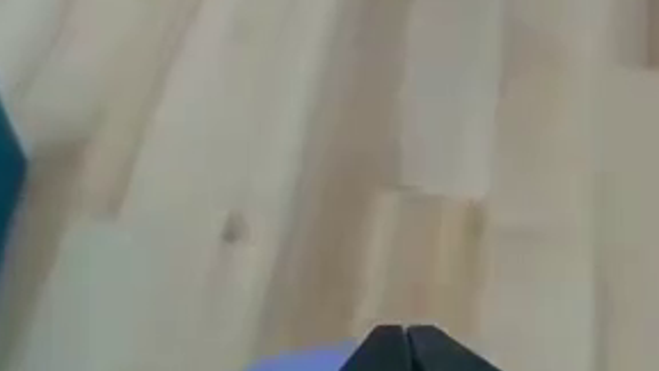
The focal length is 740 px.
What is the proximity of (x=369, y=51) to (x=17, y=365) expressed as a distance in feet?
0.678

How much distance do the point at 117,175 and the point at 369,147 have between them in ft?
0.369

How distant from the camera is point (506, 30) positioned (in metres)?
0.357

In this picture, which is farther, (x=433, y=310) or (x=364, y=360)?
(x=433, y=310)

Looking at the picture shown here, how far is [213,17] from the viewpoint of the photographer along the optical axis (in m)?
0.383

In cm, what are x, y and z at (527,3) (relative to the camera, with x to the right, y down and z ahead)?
(9.7, -8.9, 36.6)

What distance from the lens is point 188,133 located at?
0.341 m

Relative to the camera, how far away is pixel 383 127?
0.331 metres

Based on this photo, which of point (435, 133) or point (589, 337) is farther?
point (435, 133)

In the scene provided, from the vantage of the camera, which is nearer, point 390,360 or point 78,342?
point 390,360

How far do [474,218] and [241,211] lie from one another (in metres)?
0.097

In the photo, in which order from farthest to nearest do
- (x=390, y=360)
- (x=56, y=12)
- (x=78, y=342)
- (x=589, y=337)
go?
(x=56, y=12) → (x=78, y=342) → (x=589, y=337) → (x=390, y=360)

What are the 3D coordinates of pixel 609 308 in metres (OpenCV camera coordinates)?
(0.104, 0.046, 0.271)

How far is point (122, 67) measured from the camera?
0.371 meters

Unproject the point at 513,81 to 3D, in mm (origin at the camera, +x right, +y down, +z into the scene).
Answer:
(84, -47, 338)

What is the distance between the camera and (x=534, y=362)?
0.860 feet

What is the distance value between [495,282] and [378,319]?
0.155ft

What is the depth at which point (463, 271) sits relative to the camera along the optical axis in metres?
0.287

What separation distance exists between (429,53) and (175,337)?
6.91 inches

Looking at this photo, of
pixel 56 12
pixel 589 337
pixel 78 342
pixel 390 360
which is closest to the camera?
pixel 390 360

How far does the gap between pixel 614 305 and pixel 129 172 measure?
0.210 meters

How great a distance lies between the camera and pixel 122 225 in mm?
316

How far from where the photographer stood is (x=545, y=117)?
1.067 ft
